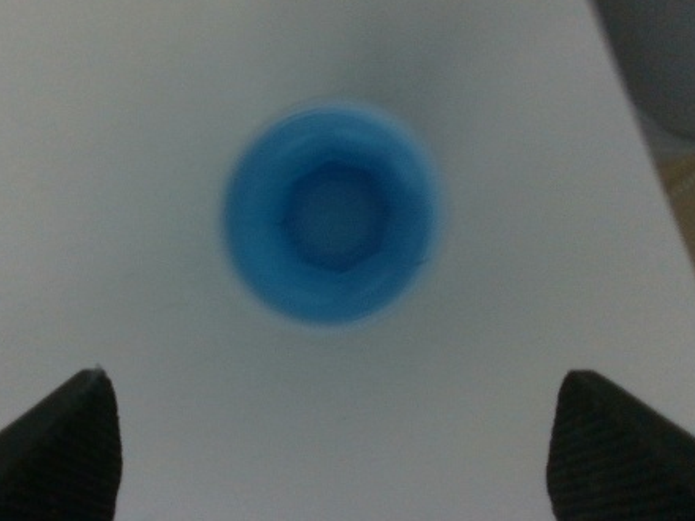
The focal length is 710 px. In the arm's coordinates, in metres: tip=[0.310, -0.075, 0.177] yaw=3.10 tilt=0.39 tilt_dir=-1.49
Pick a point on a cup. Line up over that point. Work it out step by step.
Cup: at (330, 215)
Spot straight below the gripper: (331, 331)
Offset right in the image: about -0.001 m
Offset up in the image: about 0.049 m
Image right, in the arm's axes = (cos(yaw), sin(yaw)) = (cos(3.10), sin(3.10)) = (-0.999, 0.042)
Image up, in the arm's axes = (-sin(yaw), cos(yaw)) = (-0.042, -0.999)
Move = offset right * image right + offset up * image up = -0.001 * (-0.999, 0.042) + 0.049 * (-0.042, -0.999) = (-0.001, -0.049) m
Target = tip + move = (0.310, -0.075) + (-0.001, -0.049) = (0.309, -0.124) m
Length of the move = sqrt((-0.001)^2 + (-0.049)^2) = 0.049 m
Lined up before the move (within 0.02 m)? 0.049 >= 0.02, so no
